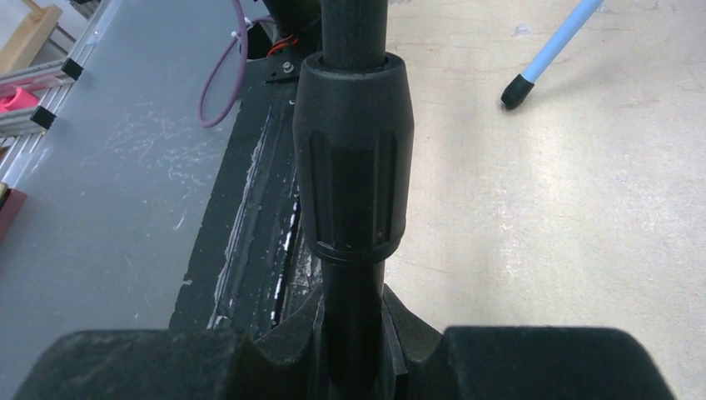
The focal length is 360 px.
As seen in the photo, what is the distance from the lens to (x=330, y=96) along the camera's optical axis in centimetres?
6.3

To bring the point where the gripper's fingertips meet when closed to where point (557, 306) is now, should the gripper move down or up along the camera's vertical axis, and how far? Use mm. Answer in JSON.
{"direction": "down", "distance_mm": 35}

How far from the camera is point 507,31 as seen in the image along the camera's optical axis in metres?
0.372

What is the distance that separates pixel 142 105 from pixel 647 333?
2.083ft

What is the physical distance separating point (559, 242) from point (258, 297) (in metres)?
0.256

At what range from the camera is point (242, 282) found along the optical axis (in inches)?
13.47

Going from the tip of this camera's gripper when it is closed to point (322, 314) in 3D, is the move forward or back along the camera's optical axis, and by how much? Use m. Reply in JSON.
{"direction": "back", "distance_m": 0.043}

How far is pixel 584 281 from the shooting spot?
0.825ft

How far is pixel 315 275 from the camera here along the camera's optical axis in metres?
0.334

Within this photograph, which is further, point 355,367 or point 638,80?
point 638,80

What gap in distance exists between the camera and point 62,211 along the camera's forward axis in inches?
19.23

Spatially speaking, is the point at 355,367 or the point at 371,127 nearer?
the point at 371,127

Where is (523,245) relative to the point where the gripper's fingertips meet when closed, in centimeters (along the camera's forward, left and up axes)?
(13.0, -12.8, 0.4)

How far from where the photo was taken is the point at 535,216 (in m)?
0.282

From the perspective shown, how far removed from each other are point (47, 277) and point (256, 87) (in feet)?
1.141

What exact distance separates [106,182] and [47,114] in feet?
0.835

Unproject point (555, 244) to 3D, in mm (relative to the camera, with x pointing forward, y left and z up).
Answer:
(268, -147, -30)

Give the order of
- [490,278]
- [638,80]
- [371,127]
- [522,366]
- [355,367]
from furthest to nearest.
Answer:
[638,80] → [490,278] → [355,367] → [371,127] → [522,366]

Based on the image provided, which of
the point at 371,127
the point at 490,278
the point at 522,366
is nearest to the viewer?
the point at 522,366

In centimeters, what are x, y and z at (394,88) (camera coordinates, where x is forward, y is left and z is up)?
(6.5, -0.6, 2.1)

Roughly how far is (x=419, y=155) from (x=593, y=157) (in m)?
0.142

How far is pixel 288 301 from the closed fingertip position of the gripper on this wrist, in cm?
20.0

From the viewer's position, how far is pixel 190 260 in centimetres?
37.3

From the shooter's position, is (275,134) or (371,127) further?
(275,134)

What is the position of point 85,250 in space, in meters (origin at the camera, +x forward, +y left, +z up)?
(0.437, 0.335, -0.056)

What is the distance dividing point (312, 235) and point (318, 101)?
33 millimetres

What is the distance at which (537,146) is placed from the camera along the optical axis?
307 millimetres
